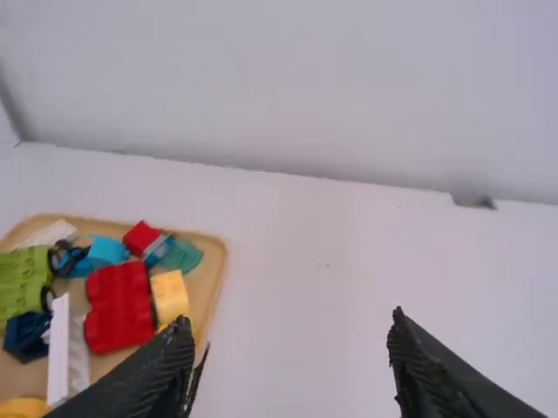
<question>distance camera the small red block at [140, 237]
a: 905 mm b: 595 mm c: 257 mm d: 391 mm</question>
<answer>d</answer>
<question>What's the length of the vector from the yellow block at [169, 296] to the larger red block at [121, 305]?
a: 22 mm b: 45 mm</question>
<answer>b</answer>
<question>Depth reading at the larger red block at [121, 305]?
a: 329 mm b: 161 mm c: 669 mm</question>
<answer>a</answer>
